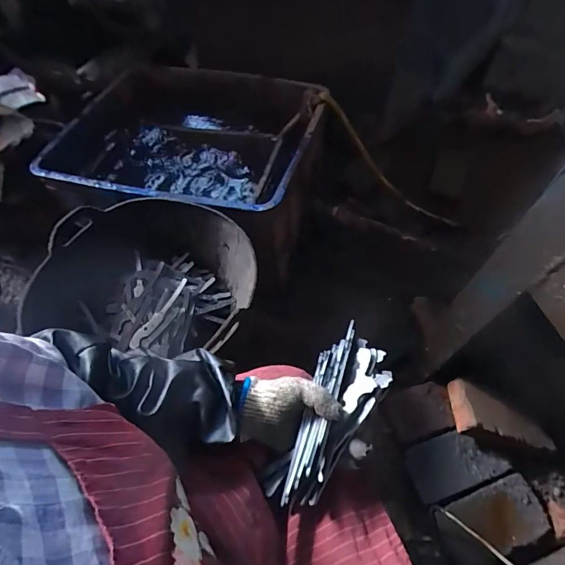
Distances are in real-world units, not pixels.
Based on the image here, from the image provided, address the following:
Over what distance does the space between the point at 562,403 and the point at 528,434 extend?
0.10 meters

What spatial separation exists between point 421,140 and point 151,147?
95.9 cm

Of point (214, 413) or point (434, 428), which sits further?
point (434, 428)

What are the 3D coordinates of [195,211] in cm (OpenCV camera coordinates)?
(-17.7, -14.4, 77.3)

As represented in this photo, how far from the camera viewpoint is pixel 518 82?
1.45m

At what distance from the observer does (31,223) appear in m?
1.08

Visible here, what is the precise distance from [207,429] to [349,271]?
2.469ft

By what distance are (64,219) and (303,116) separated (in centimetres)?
59.8

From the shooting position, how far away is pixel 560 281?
0.51 meters

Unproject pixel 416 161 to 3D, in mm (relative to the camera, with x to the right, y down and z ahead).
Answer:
(506, -458, 1411)

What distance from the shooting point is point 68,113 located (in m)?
1.17

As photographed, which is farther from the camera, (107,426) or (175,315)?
(175,315)

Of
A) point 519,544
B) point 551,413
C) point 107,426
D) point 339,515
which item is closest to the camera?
point 107,426

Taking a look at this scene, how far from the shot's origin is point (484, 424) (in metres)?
0.78

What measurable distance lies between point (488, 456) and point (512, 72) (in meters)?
1.43

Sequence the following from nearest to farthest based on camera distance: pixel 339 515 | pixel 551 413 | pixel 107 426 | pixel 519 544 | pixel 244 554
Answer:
1. pixel 107 426
2. pixel 244 554
3. pixel 339 515
4. pixel 519 544
5. pixel 551 413

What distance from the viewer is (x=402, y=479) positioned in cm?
81.6

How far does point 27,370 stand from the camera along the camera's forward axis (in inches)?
10.24

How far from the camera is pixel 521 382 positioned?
82.5cm

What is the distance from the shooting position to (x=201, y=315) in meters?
0.80

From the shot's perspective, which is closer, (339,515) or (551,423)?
(339,515)

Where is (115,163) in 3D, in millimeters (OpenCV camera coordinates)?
(-405, -290, 926)

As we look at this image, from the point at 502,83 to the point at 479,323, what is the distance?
1287 millimetres
